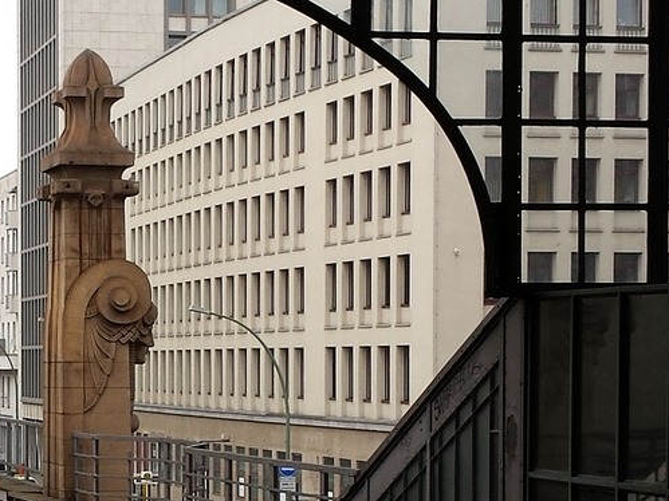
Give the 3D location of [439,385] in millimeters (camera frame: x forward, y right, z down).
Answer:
(17389, 958, 1240)

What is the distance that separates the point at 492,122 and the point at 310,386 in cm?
5451

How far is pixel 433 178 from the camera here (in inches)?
2378

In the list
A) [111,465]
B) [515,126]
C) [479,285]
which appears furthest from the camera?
[479,285]

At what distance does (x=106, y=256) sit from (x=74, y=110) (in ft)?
7.25

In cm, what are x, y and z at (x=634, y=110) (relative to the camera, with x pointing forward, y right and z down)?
(1731, 272, -127)

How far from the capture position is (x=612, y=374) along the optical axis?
46.9ft

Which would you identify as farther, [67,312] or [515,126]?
[67,312]

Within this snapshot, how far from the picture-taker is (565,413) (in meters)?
15.2

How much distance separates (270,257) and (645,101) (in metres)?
58.7

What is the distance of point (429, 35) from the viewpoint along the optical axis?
16.8 meters

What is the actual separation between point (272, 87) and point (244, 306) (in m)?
10.4

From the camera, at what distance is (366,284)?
218 ft

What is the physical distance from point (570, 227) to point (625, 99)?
1.30 metres

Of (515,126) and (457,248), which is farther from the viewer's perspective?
(457,248)

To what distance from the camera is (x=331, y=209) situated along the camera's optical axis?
69135 millimetres

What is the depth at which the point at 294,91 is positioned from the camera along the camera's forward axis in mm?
71516

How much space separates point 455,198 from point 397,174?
3.12 metres

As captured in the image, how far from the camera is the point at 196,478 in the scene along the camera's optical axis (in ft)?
75.8

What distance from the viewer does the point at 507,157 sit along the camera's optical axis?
55.2 feet

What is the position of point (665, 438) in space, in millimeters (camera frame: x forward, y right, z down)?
(13304, 2304, 1316)

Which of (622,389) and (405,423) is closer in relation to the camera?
(622,389)

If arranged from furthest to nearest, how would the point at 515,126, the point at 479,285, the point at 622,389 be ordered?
1. the point at 479,285
2. the point at 515,126
3. the point at 622,389
